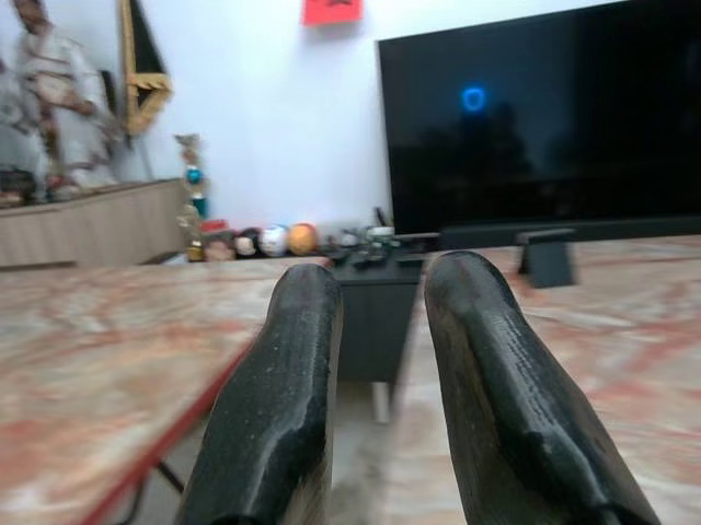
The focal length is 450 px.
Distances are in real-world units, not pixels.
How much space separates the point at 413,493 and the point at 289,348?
0.286m

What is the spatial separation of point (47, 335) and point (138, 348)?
0.695 ft

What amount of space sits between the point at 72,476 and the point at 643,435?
46.0 centimetres

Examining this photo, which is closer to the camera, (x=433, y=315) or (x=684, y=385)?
(x=433, y=315)

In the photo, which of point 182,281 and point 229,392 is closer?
point 229,392

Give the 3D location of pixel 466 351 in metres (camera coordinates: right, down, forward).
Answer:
(0.019, 0.014, 0.072)

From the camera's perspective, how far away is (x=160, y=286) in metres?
0.922

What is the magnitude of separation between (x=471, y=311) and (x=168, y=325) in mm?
693

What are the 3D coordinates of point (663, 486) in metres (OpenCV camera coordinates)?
(0.203, 0.146, 0.287)

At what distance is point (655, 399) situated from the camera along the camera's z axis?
0.371 metres

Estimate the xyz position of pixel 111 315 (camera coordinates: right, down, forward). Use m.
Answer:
(-0.421, 0.092, 0.771)

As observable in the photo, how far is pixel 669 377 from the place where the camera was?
0.397m

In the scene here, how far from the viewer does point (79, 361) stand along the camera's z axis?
59.4cm

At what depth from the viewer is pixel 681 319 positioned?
1.639 feet

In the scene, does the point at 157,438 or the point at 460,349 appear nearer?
the point at 460,349

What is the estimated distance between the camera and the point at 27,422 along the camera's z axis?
46.0cm

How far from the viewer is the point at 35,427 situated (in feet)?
1.480

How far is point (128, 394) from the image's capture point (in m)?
0.496

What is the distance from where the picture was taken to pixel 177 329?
66.5 cm

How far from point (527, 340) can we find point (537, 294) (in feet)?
1.996

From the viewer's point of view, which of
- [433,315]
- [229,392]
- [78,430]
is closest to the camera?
[229,392]

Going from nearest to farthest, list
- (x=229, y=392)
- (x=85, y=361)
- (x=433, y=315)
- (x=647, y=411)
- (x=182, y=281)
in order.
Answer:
(x=229, y=392) < (x=433, y=315) < (x=647, y=411) < (x=85, y=361) < (x=182, y=281)
